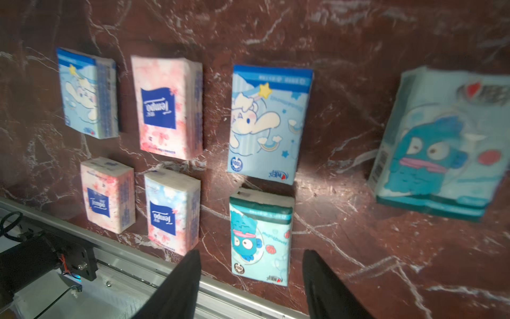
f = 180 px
**Question:** From the camera's point of view, is the teal pack located at (443, 155) or the box located at (87, 72) farther away?
**Answer:** box

**Question:** please estimate depth for the pink tissue pack located at (169, 80)
Answer in centimetres. No need to be exact. Just the number.
**Answer:** 14

**Question:** Let's figure out how wide the pink tissue pack located at (169, 80) is. Answer in centimetres. No need to be exact. Just the number.
**Answer:** 5

**Question:** I'm wondering how far the teal pack located at (443, 155) is from the pink tissue pack located at (169, 80). Answer in centimetres. No need to be exact. Just the number.
**Answer:** 18

